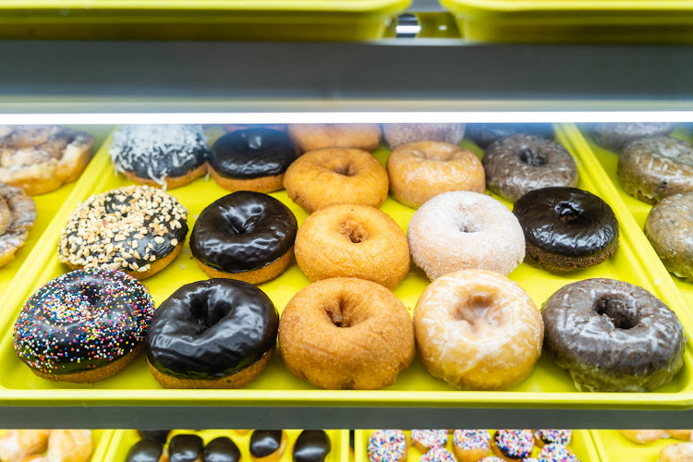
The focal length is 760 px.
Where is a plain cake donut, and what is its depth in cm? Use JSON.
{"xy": [346, 334], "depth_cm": 44.9}
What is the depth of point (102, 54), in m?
0.334
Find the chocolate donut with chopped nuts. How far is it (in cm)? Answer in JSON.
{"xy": [125, 231], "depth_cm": 53.8}
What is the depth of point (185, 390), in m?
0.441
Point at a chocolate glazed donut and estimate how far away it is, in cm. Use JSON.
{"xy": [212, 335], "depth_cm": 44.5}
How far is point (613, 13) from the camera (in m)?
0.325
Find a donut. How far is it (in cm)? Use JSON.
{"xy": [83, 325], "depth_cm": 45.5}
